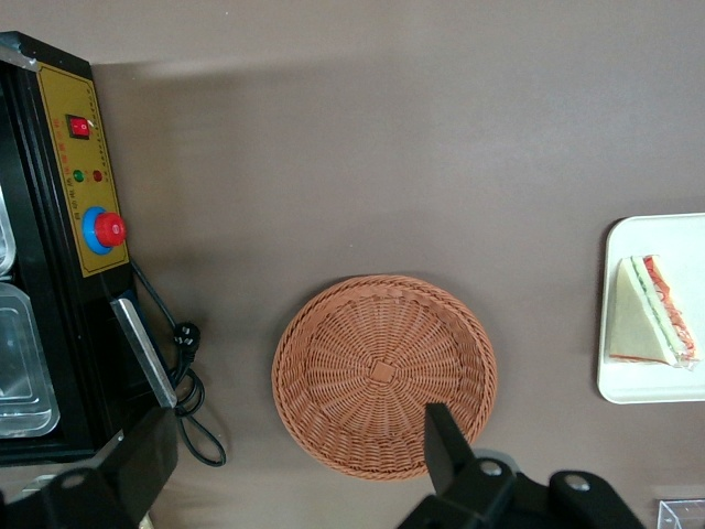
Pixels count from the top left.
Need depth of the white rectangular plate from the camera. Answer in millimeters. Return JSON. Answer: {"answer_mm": 557}
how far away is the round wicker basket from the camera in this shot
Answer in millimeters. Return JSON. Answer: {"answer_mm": 599}
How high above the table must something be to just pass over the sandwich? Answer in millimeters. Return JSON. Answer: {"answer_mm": 109}
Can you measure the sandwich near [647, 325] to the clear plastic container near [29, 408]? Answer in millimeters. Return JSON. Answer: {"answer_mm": 741}
